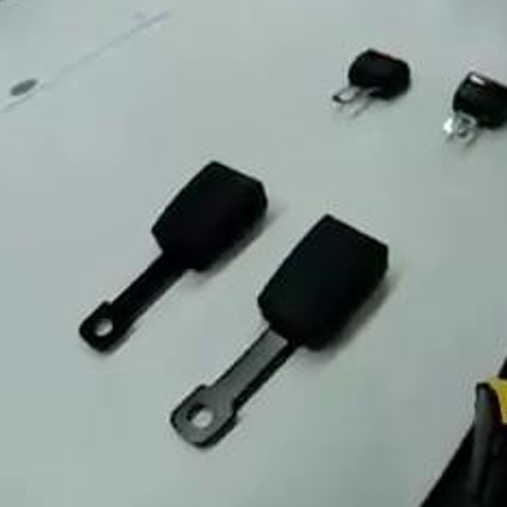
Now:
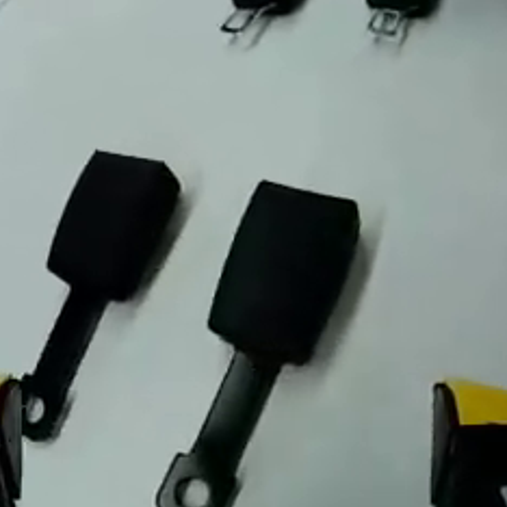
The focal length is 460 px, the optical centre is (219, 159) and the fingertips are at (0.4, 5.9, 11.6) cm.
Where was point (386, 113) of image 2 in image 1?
[438, 195]
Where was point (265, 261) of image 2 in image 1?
[311, 269]
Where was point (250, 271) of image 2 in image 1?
[297, 273]
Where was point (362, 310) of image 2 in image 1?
[371, 325]
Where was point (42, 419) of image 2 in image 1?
[108, 334]
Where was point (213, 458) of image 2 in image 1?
[225, 396]
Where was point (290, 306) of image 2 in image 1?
[318, 306]
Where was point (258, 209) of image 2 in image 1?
[318, 233]
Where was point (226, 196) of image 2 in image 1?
[298, 218]
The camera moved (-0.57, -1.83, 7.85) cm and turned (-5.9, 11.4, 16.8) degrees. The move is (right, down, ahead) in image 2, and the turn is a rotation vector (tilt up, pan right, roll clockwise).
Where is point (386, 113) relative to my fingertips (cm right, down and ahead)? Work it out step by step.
Same point in image 1: (438, 195)
Lens distortion: too large to triangulate
Estimated depth ≈ 25.9 cm
Right of the camera ≈ 9.9 cm
Down from the camera ≈ -2.7 cm
From the fingertips = (right, down, depth) - fingertips = (9.9, -2.7, 25.9) - (0.4, 5.9, 11.6) = (9.5, -8.6, 14.3) cm
Between the fingers? no
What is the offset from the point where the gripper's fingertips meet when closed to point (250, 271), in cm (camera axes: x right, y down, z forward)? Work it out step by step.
Same point in image 1: (297, 273)
Lens distortion: small
With the camera's turn undone = (297, 273) rotated by (5.9, -11.4, -16.8) degrees = (227, 209)
Disparity in y = 209 - 271 = -62 px
Pixels from centre = 209 - 159 = 50 px
Depth = (focal length × move down - pixels from centre × move ahead) / disparity = (460 × (-1.83) - 50 × 7.85) / (-62) = (-841.8 - 392.5) / (-62) = -1234.3 / (-62) = 19.9 cm
Right of the camera ≈ 1.4 cm
Down from the camera ≈ 5.0 cm
From the fingertips = (right, down, depth) - fingertips = (1.4, 5.0, 19.9) - (0.4, 5.9, 11.6) = (1.0, -0.9, 8.3) cm
Between the fingers? no
